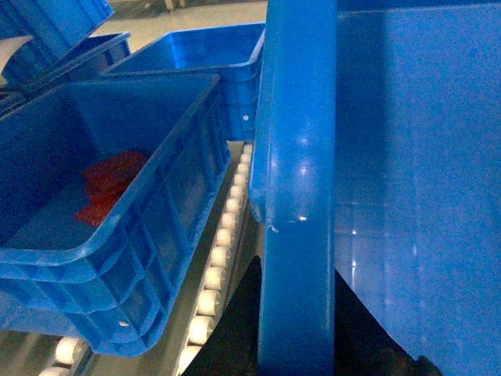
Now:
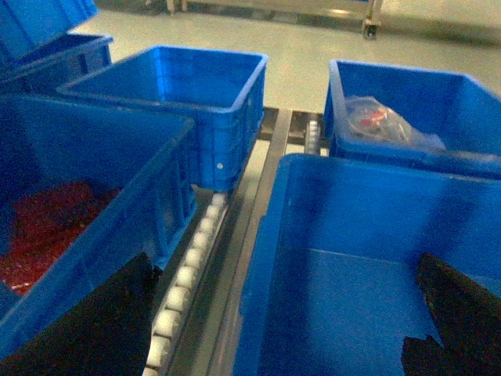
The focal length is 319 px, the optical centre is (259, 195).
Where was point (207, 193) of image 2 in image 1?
[238, 146]
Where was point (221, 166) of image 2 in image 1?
[246, 118]
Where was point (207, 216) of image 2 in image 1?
[241, 162]
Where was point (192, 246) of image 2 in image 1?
[234, 184]
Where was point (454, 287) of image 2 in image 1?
on the gripper
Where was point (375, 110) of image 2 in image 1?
hidden
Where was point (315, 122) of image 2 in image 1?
hidden
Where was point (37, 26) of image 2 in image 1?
[69, 29]
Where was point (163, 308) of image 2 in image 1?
[220, 227]
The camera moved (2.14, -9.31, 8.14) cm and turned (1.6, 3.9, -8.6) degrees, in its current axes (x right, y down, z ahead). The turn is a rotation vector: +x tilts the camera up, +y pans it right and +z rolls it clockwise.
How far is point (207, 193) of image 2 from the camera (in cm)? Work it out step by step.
Match in image 1: (238, 146)
Lens distortion: small
With the camera's turn undone = (238, 146) rotated by (-1.6, -3.9, 8.6) degrees = (223, 151)
Shift in y = 151 - 193 = -42 px
Pixels from centre = 151 - 195 = -44 px
Depth = (focal length * move down - pixels from centre * move ahead) / shift = (319 * (-9.31) - (-44) * 8.14) / (-42) = (-2969.89 - (-358.16)) / (-42) = -2611.73 / (-42) = 62.2 cm
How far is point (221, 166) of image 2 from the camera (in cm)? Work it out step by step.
Match in image 1: (246, 118)
Lens distortion: small
With the camera's turn undone = (246, 118) rotated by (-1.6, -3.9, 8.6) degrees = (235, 124)
Shift in y = 124 - 166 = -42 px
Pixels from centre = 124 - 195 = -71 px
Depth = (focal length * move down - pixels from centre * move ahead) / shift = (319 * (-9.31) - (-71) * 8.14) / (-42) = (-2969.89 - (-577.94)) / (-42) = -2391.95 / (-42) = 57.0 cm
